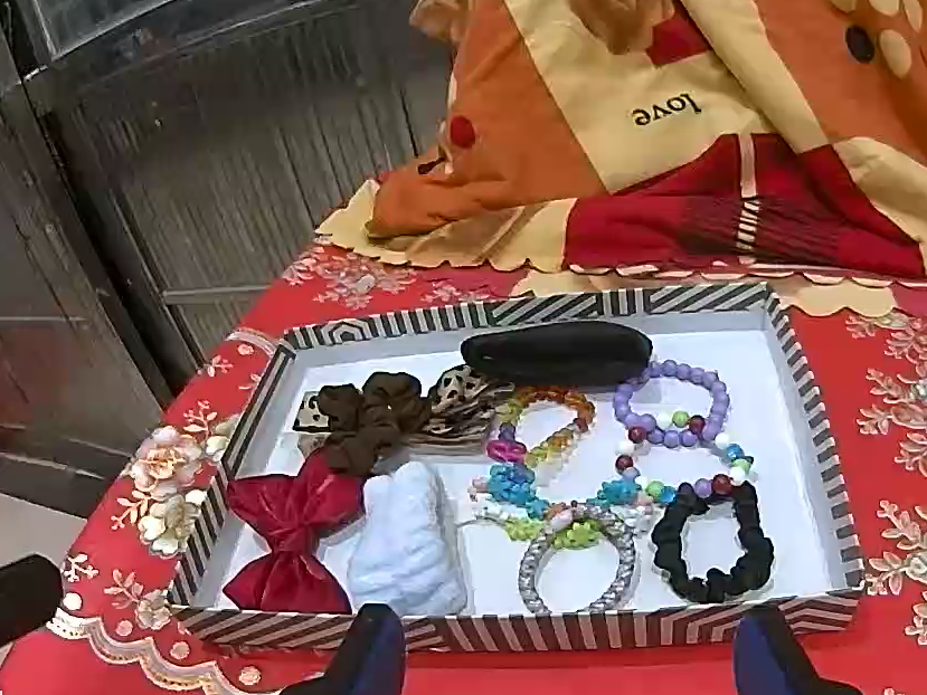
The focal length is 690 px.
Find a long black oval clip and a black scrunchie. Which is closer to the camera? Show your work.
Long black oval clip: at (554, 356), depth ≈ 39.3 cm
Black scrunchie: at (715, 542), depth ≈ 32.7 cm
Comparison: 32.7 < 39.3
Closer to the camera: black scrunchie
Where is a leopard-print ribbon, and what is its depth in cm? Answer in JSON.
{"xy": [369, 419], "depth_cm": 36.4}
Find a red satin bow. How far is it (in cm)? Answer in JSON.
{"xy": [289, 533], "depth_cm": 33.8}
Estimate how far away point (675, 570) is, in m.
0.31
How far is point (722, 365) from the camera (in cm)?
41.5
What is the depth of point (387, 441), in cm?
35.9
